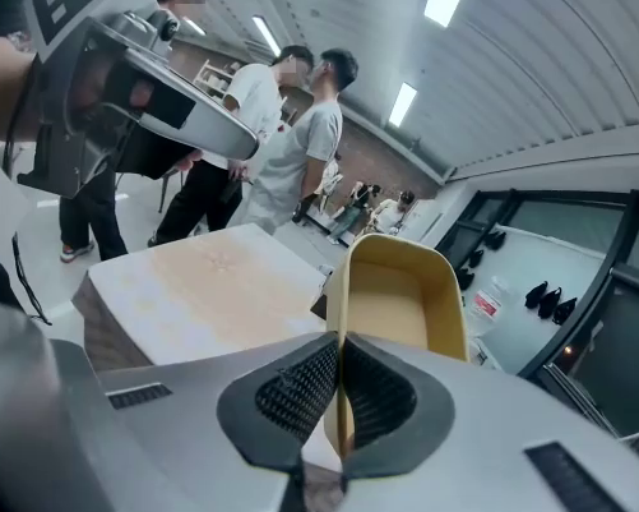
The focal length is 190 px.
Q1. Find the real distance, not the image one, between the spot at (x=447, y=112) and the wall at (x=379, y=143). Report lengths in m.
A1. 2.56 m.

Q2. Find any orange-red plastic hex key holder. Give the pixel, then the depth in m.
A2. I can't spot any orange-red plastic hex key holder.

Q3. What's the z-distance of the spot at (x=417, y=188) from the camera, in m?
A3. 4.85 m.

